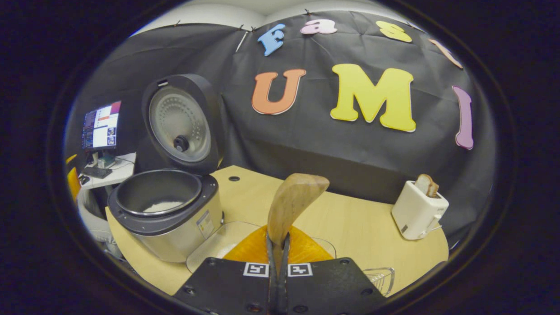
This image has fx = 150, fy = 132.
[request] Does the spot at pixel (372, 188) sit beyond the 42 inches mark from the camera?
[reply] No
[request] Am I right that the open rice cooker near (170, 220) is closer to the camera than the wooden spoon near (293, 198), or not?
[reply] No
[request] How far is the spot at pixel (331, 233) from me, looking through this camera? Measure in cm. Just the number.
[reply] 33.6
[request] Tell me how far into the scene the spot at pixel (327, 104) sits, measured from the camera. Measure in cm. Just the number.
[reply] 58.4
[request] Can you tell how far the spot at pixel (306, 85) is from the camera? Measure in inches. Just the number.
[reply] 25.2
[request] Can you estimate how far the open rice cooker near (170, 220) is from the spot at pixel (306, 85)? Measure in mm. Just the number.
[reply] 759
